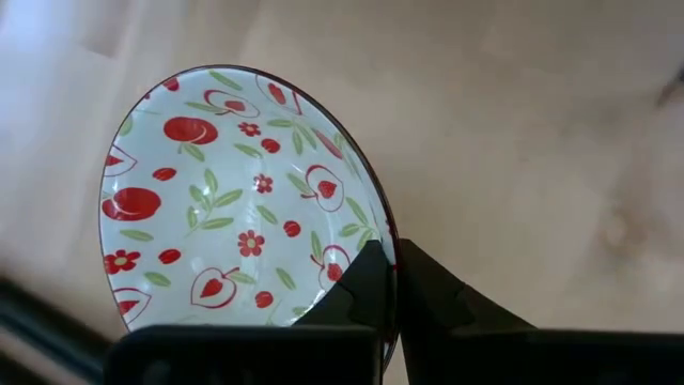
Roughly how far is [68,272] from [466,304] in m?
0.295

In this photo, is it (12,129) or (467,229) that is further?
(12,129)

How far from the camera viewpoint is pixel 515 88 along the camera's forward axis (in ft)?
0.649

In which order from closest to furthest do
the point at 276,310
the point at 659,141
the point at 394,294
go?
the point at 394,294 → the point at 276,310 → the point at 659,141

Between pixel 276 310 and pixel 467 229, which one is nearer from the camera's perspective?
pixel 276 310

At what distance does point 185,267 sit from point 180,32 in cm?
16.7

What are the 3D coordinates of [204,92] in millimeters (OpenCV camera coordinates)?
(-51, -38, 125)

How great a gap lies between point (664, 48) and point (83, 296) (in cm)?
39.6

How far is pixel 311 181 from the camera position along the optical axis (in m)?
0.141

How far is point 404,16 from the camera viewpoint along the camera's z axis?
0.209m

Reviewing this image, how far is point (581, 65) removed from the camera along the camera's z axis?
19.0 cm

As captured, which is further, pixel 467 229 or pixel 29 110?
pixel 29 110

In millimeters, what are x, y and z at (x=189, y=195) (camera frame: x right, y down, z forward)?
(-69, -1, 154)

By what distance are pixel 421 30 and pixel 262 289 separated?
0.564 ft

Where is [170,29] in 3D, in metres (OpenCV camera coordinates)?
(-0.119, -0.114, 0.233)

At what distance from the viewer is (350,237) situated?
13.7cm

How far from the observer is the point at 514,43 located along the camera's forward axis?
0.649 ft

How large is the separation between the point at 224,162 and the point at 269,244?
0.134 feet

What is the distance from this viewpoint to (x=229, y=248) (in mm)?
157

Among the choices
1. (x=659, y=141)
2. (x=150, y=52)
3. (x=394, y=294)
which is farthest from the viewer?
(x=150, y=52)

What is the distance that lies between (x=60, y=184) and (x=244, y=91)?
0.220 m

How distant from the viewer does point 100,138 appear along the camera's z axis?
0.244 meters

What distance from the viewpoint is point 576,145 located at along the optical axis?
191mm
